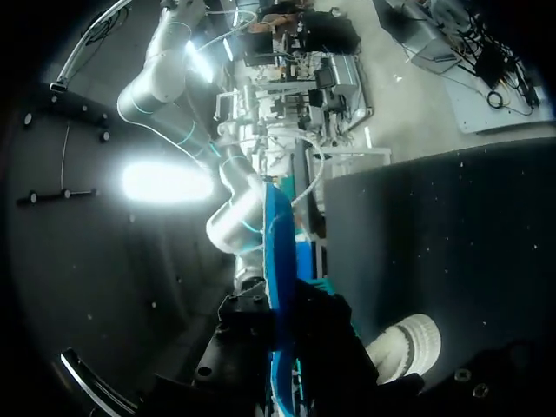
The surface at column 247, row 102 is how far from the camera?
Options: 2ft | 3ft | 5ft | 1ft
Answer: 5ft
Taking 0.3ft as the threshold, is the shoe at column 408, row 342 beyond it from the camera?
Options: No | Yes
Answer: Yes
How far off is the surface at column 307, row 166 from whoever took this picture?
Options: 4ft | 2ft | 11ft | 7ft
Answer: 4ft
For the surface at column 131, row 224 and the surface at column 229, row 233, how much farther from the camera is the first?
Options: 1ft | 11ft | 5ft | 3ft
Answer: 5ft
